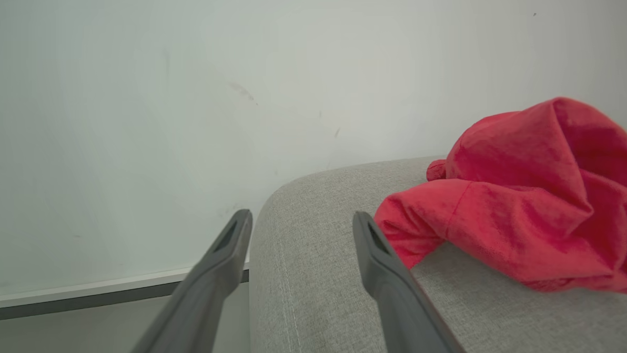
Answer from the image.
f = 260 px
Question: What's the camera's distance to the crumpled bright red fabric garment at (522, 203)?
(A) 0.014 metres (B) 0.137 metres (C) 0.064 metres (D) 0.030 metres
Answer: B

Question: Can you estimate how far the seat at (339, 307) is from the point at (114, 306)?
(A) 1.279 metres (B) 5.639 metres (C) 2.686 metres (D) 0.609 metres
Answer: D

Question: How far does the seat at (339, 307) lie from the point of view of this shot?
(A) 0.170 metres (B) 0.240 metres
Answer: A

